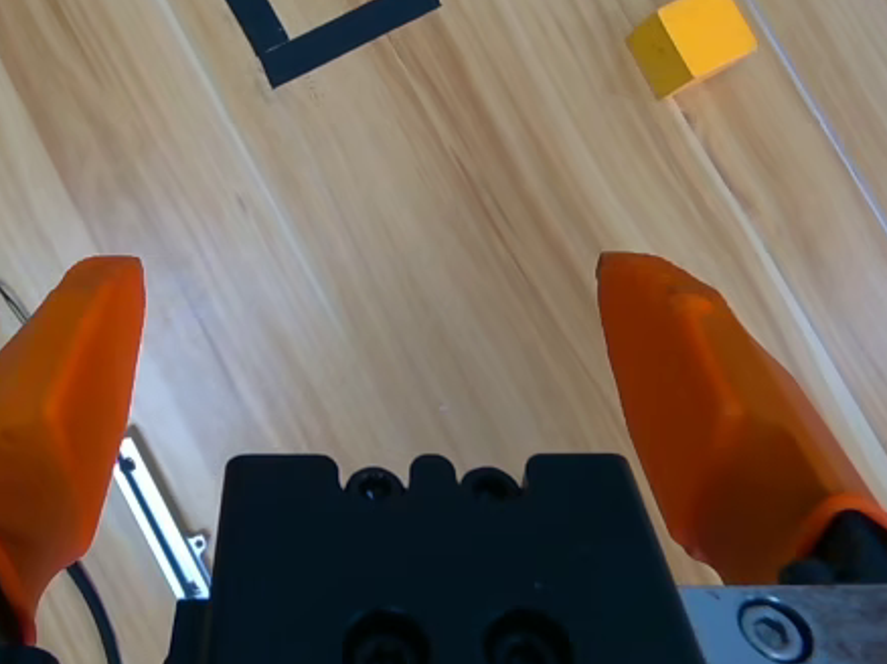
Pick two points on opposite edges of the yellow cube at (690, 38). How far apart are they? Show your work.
Actual span ≈ 4.1 cm
Opposite edges: (672, 2), (709, 76)
Span in pixels = sqrt((709 - 672)^2 + (76 - 2)^2) = 83 px
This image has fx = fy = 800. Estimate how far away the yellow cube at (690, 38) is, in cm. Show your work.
Depth = focal length * actual span / span in pixels = 800 * 4.1 / 83 = 39.5 cm
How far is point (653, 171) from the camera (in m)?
0.423
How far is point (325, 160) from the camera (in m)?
0.417
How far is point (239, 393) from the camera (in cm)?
40.1
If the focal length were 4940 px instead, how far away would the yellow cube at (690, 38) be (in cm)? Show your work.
Depth = focal length * actual span / span in pixels = 4940 * 4.1 / 83 = 244.0 cm
